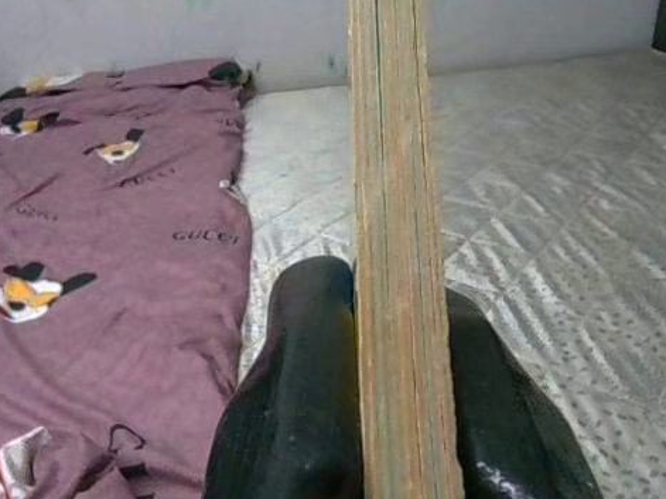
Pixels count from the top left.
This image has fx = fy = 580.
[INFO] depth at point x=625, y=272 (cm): 73.0
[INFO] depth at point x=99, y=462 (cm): 45.2
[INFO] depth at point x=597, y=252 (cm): 77.1
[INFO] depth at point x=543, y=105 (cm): 125.5
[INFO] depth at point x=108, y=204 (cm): 94.9
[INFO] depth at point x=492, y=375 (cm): 6.8
